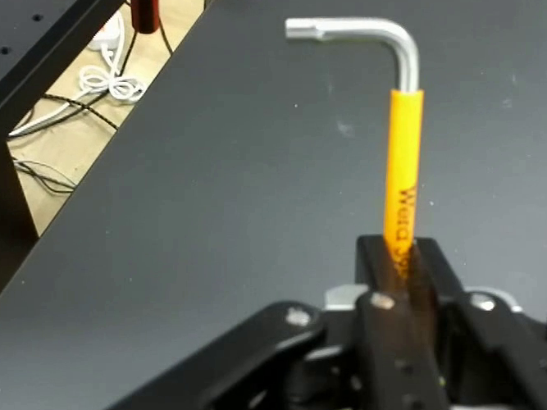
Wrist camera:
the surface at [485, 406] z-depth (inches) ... 4
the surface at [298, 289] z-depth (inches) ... 13
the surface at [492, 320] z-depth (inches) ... 5
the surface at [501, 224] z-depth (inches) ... 15
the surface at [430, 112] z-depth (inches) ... 16
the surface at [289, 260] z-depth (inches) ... 13
